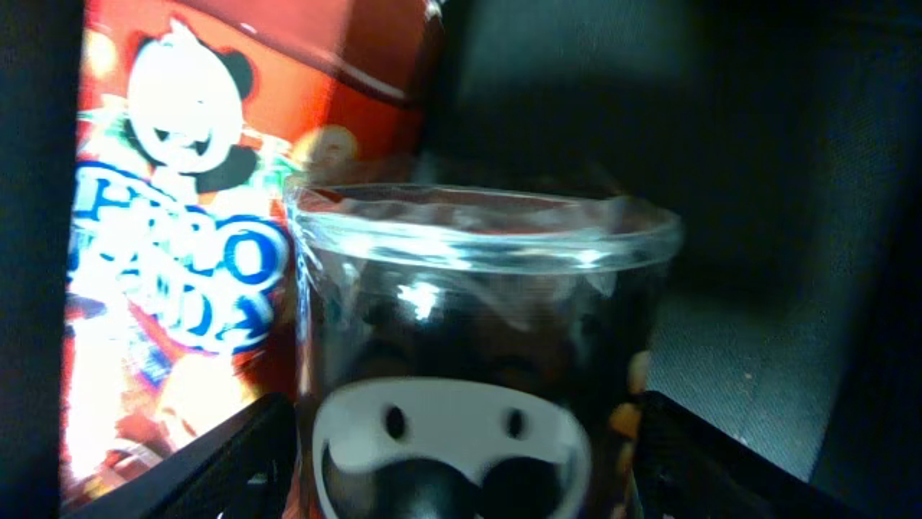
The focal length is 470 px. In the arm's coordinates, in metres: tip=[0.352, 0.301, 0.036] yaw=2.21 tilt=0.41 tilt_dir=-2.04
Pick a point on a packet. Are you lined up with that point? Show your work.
Packet: at (248, 94)
Going straight down, the gripper lands at: (455, 429)
Offset right in the picture ≈ -0.041 m
Offset up in the picture ≈ 0.068 m
Picture right, in the arm's axes = (cos(yaw), sin(yaw)) = (cos(2.21), sin(2.21)) = (-0.597, 0.803)
Picture up, in the arm's axes = (-sin(yaw), cos(yaw)) = (-0.803, -0.597)
Move = offset right · picture right + offset up · picture up = -0.041 · (-0.597, 0.803) + 0.068 · (-0.803, -0.597) = (-0.030, -0.074) m
Target = tip + move = (0.352, 0.301) + (-0.030, -0.074) = (0.322, 0.227) m
Length of the move = √((-0.030)² + (-0.074)²) = 0.080 m
Lined up (within 0.02 m)? 0.080 ≥ 0.02, so no
